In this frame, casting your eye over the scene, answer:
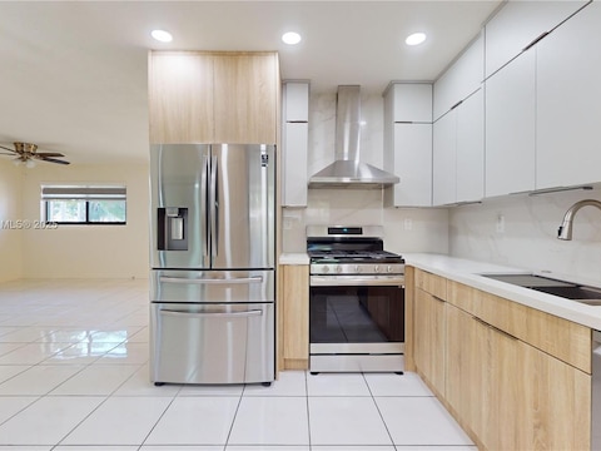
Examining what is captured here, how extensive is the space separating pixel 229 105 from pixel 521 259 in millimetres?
2319

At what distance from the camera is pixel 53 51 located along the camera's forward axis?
7.88 feet

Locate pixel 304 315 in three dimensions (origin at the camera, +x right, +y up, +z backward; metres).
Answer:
(0.03, -0.70, -2.48)

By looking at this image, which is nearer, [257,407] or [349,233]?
[257,407]

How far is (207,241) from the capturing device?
2.24m

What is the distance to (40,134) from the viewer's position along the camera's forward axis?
458 cm

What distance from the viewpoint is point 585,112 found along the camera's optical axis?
4.40ft

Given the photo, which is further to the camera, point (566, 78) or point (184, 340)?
point (184, 340)

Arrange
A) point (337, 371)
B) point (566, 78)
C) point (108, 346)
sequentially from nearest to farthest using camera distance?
point (566, 78), point (337, 371), point (108, 346)

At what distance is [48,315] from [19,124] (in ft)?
8.30

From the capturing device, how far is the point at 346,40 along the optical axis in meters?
2.23

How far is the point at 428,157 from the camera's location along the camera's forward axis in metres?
2.87

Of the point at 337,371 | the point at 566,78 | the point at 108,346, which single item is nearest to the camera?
the point at 566,78

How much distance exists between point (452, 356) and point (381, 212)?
157 cm

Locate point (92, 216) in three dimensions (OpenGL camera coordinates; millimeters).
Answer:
(-4516, 203, -6803)

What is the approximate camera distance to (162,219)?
7.39 feet

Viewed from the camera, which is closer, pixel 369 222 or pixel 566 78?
pixel 566 78

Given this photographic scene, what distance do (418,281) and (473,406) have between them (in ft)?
2.85

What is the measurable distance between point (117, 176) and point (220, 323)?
5.89m

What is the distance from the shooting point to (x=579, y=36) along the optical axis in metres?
1.36

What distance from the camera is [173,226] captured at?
2.27 metres

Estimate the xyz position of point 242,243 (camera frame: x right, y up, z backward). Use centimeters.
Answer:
(-42, -13, -226)

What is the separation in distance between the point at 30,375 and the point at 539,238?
381cm
